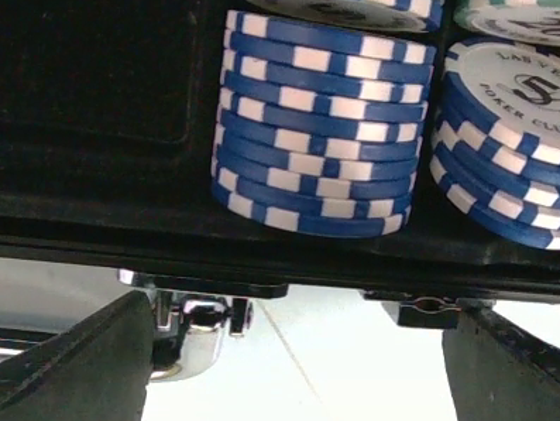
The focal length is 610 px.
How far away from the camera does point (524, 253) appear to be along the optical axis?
4.53 inches

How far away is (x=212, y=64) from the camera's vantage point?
0.13 m

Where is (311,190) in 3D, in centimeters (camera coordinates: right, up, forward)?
(0.5, 0.3, 10.2)

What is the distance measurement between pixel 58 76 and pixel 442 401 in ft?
0.41

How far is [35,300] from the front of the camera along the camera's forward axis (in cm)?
14.9

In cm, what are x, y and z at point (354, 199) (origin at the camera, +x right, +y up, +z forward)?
(1.3, 0.2, 10.3)

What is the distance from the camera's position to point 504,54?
0.12 metres

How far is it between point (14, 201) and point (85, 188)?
13 millimetres

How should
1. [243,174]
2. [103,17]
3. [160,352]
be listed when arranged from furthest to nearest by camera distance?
[160,352] → [103,17] → [243,174]

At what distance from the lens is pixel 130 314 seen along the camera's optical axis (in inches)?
5.07

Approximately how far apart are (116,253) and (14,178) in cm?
2.5

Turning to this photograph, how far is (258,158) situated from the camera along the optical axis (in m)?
0.10

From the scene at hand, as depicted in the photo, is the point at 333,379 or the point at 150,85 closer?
the point at 150,85

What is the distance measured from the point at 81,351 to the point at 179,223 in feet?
0.09

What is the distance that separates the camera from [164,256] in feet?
0.37

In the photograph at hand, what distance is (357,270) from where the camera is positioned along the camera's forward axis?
113 mm

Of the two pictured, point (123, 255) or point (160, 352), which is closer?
point (123, 255)

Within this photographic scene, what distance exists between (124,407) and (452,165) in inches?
3.17

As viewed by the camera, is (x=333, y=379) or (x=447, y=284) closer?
(x=447, y=284)

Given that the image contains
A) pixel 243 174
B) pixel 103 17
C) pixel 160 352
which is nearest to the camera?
pixel 243 174

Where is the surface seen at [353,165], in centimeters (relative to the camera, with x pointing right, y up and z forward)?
(1.2, 0.7, 10.2)

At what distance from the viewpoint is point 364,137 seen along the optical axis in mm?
102

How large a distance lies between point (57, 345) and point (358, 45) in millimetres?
73
